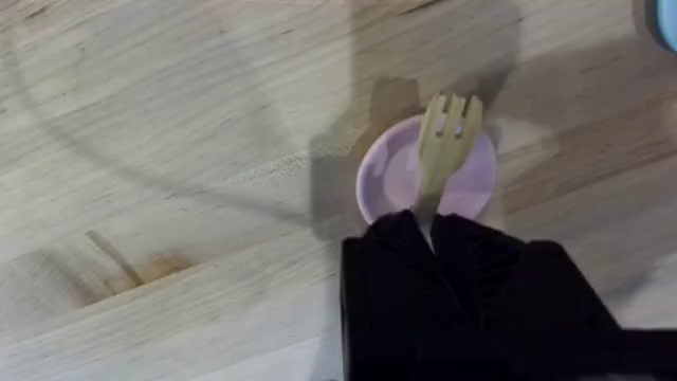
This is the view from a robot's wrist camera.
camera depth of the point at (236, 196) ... 22cm.
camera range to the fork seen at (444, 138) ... 19cm.
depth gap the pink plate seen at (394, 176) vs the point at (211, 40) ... 4cm.
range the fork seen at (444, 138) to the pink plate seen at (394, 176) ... 4cm.
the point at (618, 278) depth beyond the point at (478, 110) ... 10cm.
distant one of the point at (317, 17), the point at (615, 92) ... The point at (615, 92).
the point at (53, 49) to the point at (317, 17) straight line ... 12cm.
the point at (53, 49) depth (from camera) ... 17cm.
